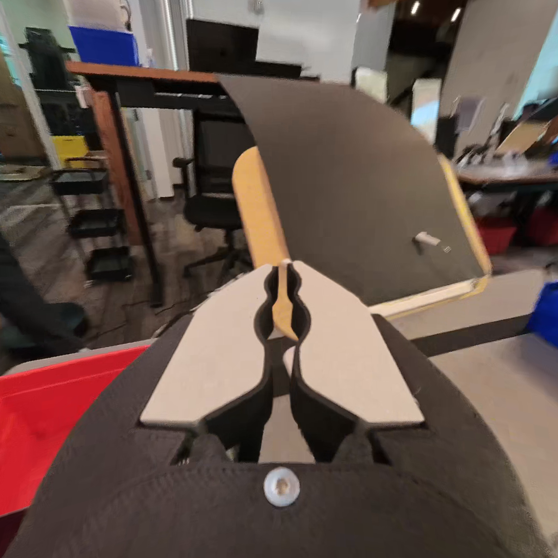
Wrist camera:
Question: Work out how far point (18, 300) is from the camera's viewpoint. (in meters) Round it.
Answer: Its depth is about 1.09 m.

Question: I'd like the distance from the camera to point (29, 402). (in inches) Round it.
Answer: Close to 13 in.

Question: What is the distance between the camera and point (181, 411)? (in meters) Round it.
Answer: About 0.06 m from the camera.

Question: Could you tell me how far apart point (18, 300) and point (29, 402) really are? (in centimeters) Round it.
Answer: Best guess: 104 cm.

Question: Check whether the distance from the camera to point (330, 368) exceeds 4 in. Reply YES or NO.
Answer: NO

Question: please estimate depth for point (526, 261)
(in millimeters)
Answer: Looks like 2527 mm.

